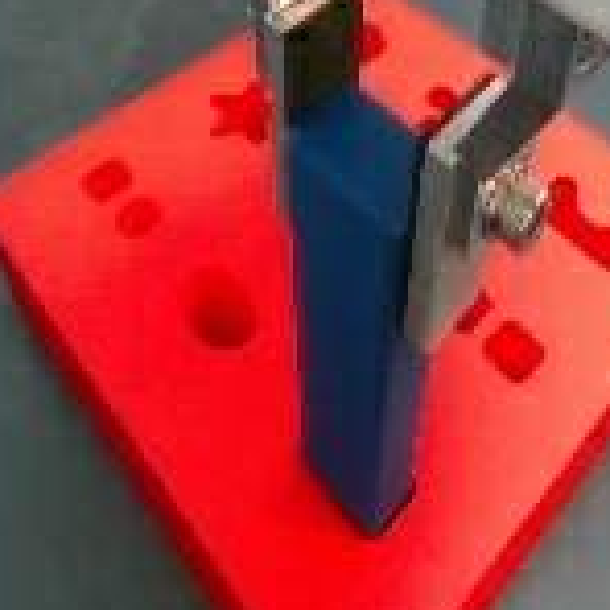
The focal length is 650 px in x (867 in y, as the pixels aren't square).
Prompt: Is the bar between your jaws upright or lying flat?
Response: Upright

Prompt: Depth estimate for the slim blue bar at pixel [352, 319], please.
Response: 14.8cm

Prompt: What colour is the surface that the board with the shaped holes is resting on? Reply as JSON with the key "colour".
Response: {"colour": "grey"}

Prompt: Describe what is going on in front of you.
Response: My metal gripper jaws are holding a long bar with its lower end at a slot in a thick board. The board has several other cut-outs in different shapes, including a round hole and a star-like one. It rests on a plain dark grey surface.

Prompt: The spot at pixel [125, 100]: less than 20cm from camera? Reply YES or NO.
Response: NO

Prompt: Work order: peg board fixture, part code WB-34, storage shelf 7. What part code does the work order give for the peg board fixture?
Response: WB-34

